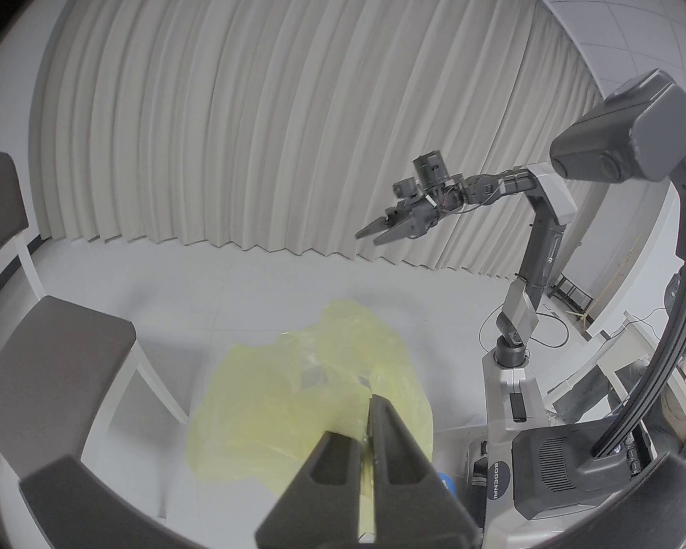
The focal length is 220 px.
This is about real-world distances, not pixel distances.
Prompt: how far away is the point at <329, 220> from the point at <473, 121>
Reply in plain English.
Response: I'd say 117.6cm.

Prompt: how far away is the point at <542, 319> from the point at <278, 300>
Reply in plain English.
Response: I'd say 238.4cm.

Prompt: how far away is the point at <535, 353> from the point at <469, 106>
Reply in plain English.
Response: I'd say 179.0cm.

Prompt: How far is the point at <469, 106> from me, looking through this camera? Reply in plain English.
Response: About 104.0cm.

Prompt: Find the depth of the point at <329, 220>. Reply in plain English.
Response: It's roughly 143.6cm from the lens.

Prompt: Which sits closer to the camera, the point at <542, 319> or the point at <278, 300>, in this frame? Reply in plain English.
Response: The point at <278, 300> sits closer.

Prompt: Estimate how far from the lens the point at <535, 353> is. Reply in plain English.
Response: About 116.6cm from the camera.

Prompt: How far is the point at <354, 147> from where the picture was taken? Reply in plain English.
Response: That's 118.3cm.

